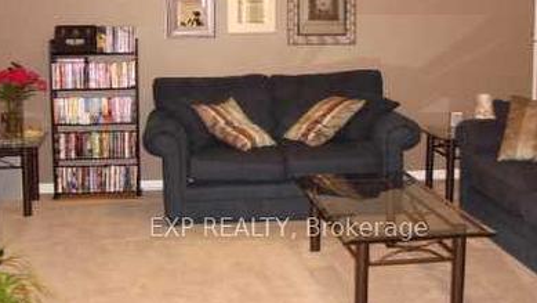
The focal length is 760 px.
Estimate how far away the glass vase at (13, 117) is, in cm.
543.8
